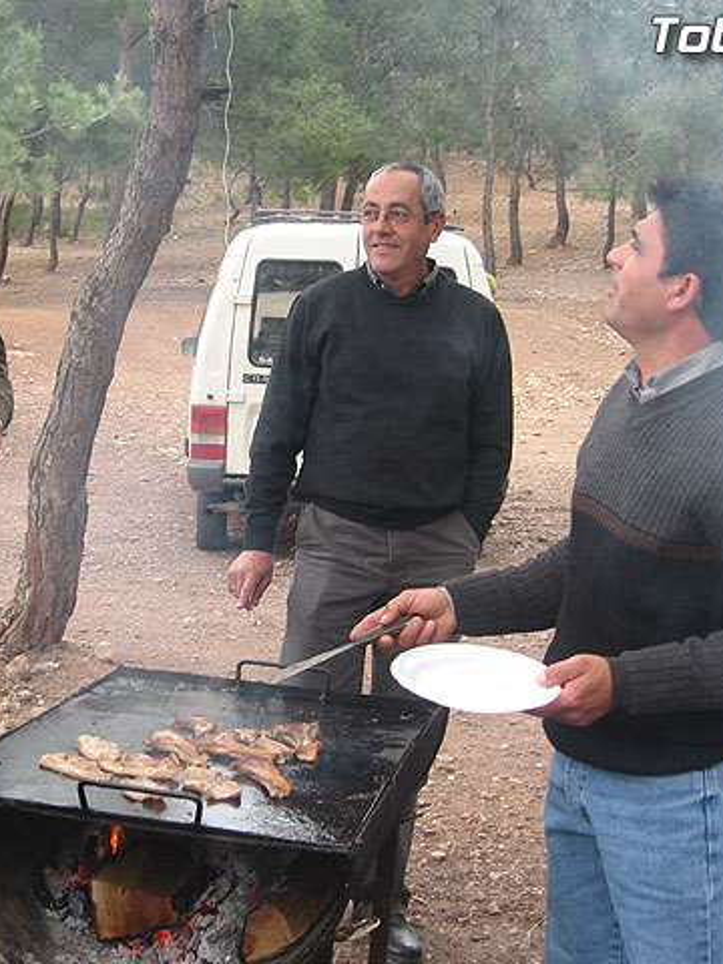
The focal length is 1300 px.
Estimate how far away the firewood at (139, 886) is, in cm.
274.4
